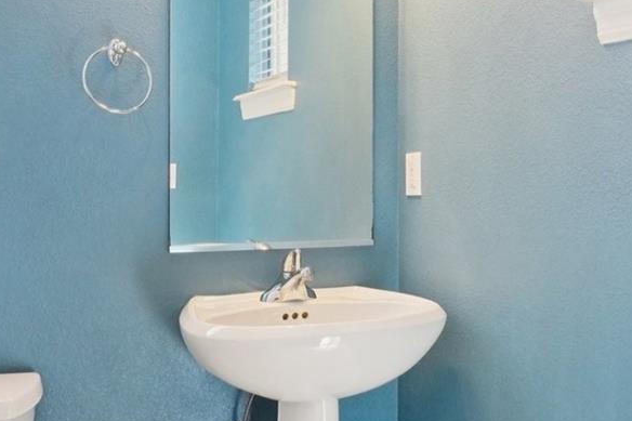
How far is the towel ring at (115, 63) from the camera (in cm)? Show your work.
Endpoints: (117, 37), (117, 115)
Real span ≈ 18.7 cm
Span in the image = 115 - 37 = 78 px
Focal length ≈ 720 px
Depth = focal length × real span / span in the image = 720 × 18.7 / 78 = 172.6 cm
